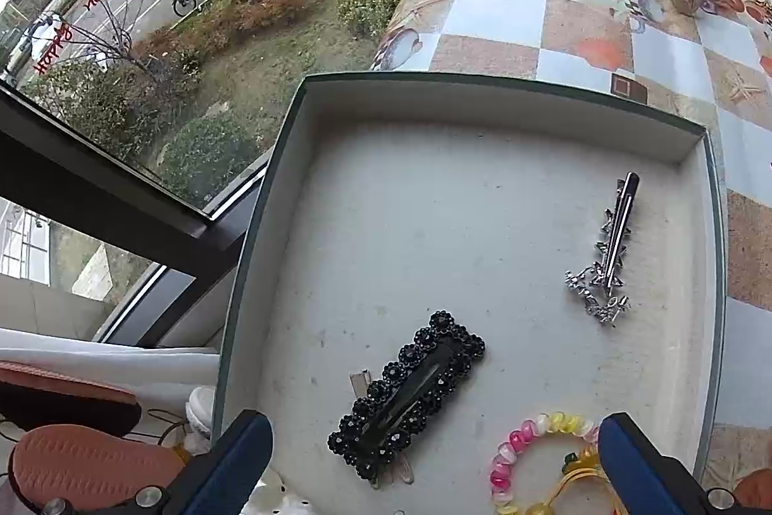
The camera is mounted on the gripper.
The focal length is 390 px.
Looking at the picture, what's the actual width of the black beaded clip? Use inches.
1.1 in
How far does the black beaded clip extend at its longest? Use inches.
3.2 in
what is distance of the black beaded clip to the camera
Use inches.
6.5 in
